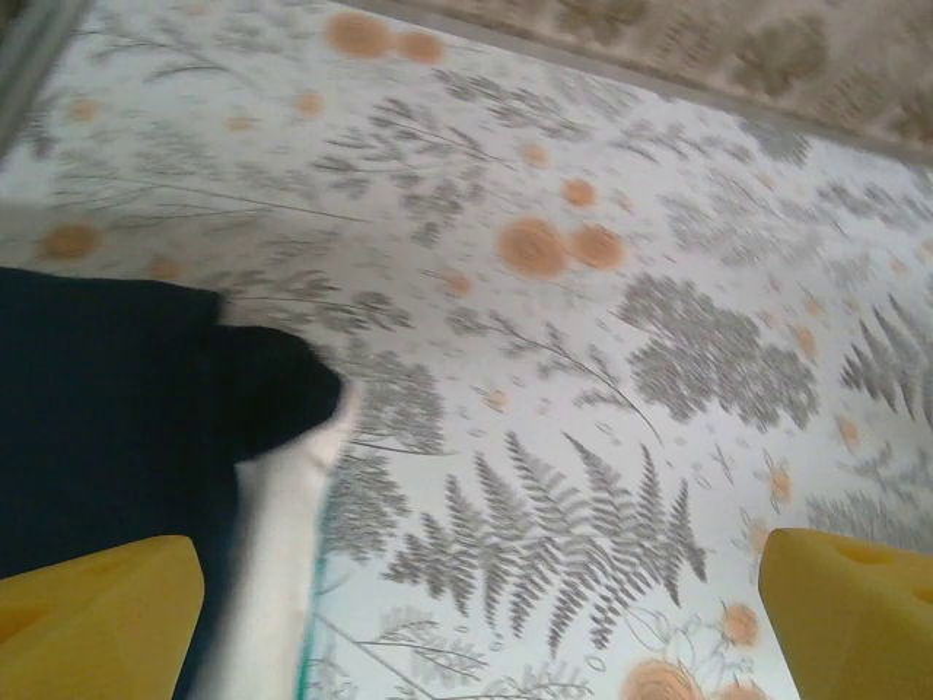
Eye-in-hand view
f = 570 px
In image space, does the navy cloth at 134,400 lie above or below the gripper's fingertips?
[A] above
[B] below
A
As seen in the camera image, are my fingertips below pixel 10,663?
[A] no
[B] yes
A
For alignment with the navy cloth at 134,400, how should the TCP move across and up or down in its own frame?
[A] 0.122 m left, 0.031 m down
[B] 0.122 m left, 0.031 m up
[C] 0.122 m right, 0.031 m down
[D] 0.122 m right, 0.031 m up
A
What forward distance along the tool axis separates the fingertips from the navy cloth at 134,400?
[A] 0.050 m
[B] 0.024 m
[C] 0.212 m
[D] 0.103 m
D
